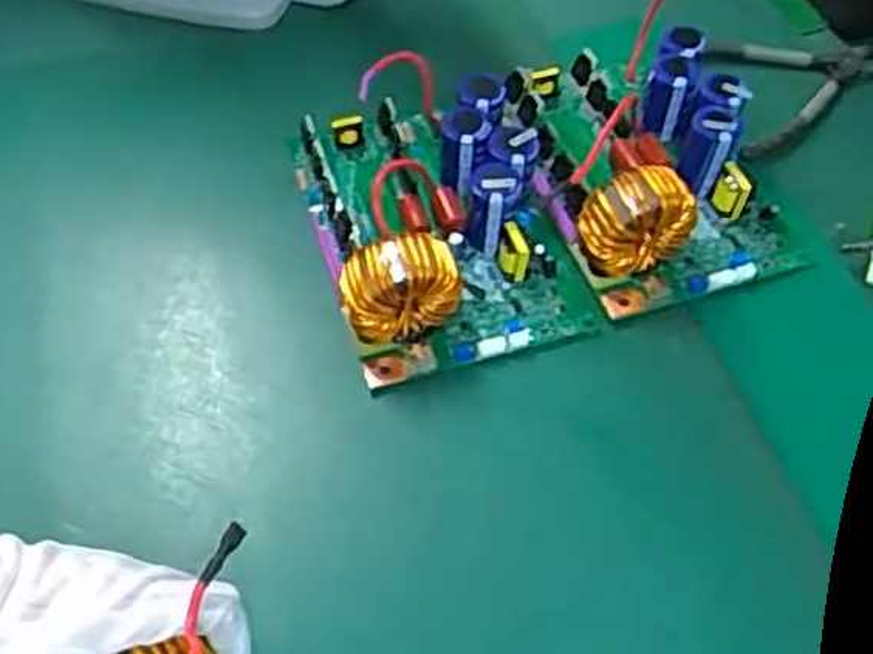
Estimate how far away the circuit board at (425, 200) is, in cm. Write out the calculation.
Endpoints: (386, 54), (490, 359)
Physical size ~ 19.7 cm
Size in the image = sqrt((490 - 386)**2 + (359 - 54)**2) = 322 px
Focal length ~ 990 px
Distance from the camera = focal length * physical size / size in the image = 990 * 19.7 / 322 = 60.6 cm
